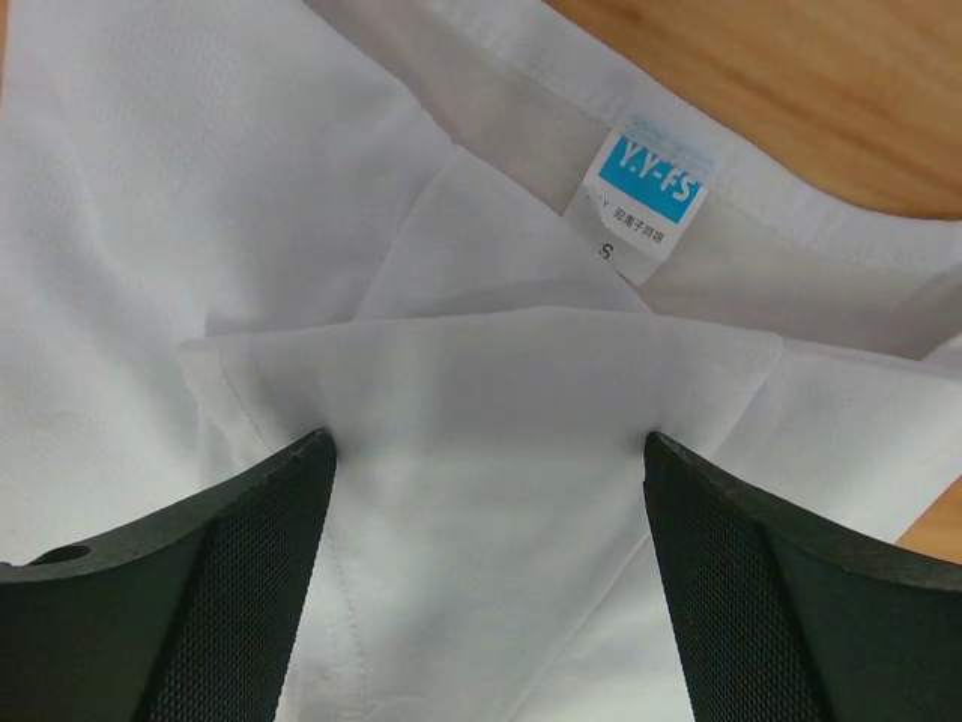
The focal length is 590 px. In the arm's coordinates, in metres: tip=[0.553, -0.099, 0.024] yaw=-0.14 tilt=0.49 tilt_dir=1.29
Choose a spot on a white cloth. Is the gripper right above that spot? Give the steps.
White cloth: at (232, 194)
Spot straight below the gripper: (486, 445)
Gap right in the image ≈ -0.052 m
Gap up in the image ≈ 0.062 m
Image right, in the arm's axes = (cos(yaw), sin(yaw)) = (cos(-0.14), sin(-0.14)) = (0.990, -0.140)
Image up, in the arm's axes = (-sin(yaw), cos(yaw)) = (0.140, 0.990)
Move = gap right × image right + gap up × image up = -0.052 × (0.990, -0.140) + 0.062 × (0.140, 0.990) = (-0.043, 0.069) m
Goal = tip + move = (0.553, -0.099) + (-0.043, 0.069) = (0.510, -0.030) m
Distance to move = √((-0.043)² + 0.069²) = 0.081 m
Lined up (within 0.02 m)? 0.081 ≥ 0.02, so no
